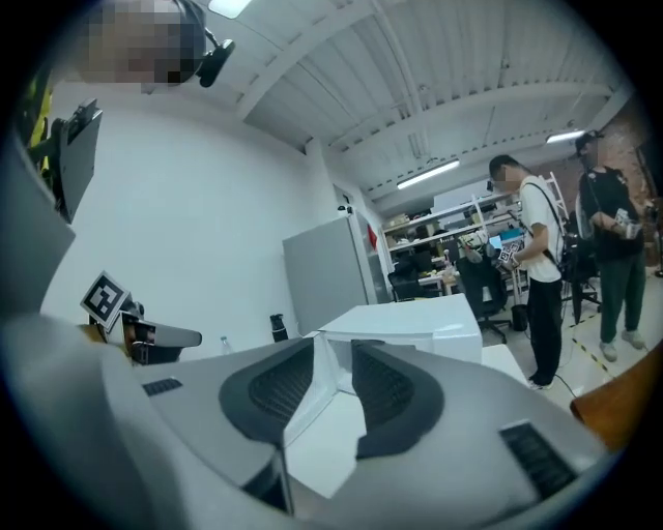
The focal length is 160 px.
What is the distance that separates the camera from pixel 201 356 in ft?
1.926

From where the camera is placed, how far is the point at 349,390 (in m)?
0.438

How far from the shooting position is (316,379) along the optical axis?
1.391 feet
